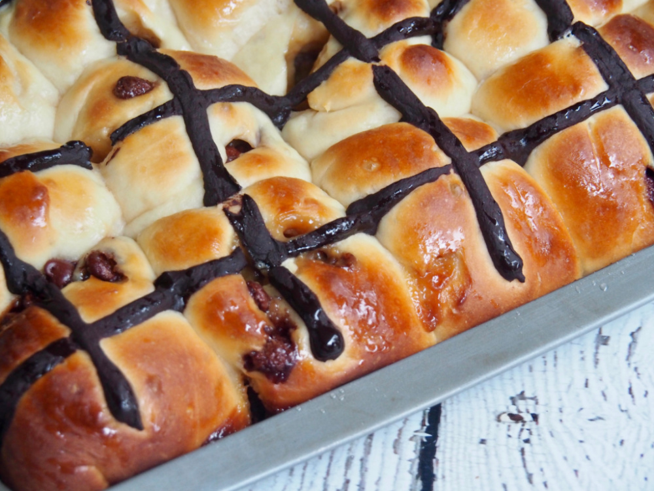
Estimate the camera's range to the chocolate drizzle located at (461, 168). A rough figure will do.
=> 28 cm
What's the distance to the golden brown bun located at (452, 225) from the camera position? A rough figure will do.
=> 28 cm
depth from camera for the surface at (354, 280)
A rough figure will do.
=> 27 cm
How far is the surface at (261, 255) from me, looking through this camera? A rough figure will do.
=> 27 cm
